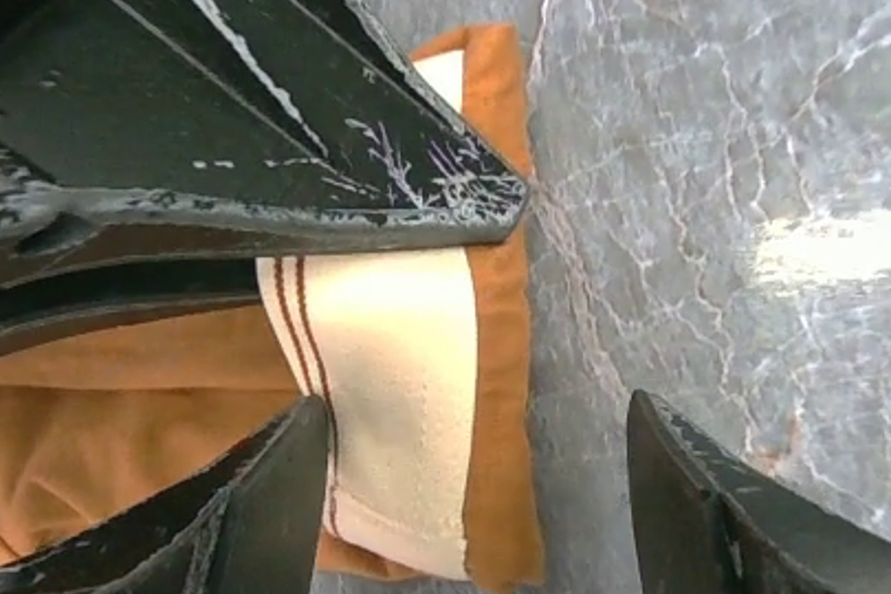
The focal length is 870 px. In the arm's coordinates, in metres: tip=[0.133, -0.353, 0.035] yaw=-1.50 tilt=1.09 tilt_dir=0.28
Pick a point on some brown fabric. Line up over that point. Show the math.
Brown fabric: pixel (42, 441)
Spot straight below the gripper: (478, 419)
Offset right in the picture ≈ -0.103 m
Offset up in the picture ≈ -0.003 m
Picture right, in the arm's axes = (cos(yaw), sin(yaw)) = (cos(-1.50), sin(-1.50)) = (0.071, -0.997)
Picture up, in the arm's axes = (-sin(yaw), cos(yaw)) = (0.997, 0.071)
Move = offset right × picture right + offset up × picture up = -0.103 × (0.071, -0.997) + (-0.003) × (0.997, 0.071) = (-0.010, 0.102) m
Target = tip + move = (0.133, -0.353) + (-0.010, 0.102) = (0.123, -0.251) m
Length of the move = √((-0.010)² + 0.102²) = 0.102 m
Lined up before the move (within 0.02 m)? 0.102 ≥ 0.02, so no
